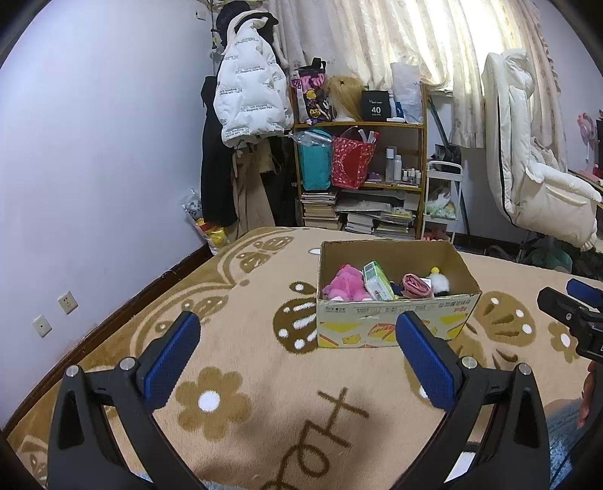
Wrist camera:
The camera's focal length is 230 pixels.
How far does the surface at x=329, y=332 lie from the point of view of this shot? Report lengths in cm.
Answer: About 31.1 centimeters.
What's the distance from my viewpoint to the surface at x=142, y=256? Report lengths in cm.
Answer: About 104.0 centimeters.
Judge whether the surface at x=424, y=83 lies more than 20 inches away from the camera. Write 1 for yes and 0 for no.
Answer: 1
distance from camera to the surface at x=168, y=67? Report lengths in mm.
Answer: About 876 millimeters.
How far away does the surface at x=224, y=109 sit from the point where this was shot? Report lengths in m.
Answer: About 0.825 meters.
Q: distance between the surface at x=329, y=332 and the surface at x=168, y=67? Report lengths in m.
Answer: About 1.508 meters.
